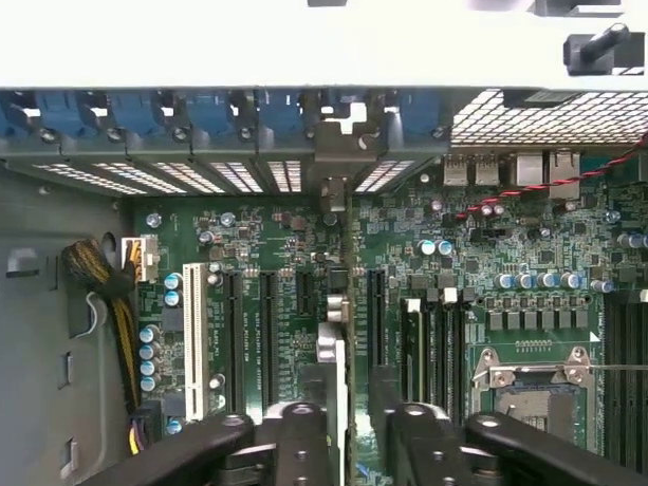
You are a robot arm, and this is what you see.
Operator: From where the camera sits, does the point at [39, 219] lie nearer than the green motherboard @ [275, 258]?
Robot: Yes
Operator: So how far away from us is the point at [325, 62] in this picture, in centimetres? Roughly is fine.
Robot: 9 centimetres
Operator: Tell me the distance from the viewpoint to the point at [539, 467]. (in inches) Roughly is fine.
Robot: 3 inches
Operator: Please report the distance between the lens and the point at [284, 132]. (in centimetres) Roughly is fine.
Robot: 13 centimetres
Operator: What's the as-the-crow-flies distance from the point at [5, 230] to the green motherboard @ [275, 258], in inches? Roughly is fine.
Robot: 5 inches
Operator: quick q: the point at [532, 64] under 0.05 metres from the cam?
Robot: No
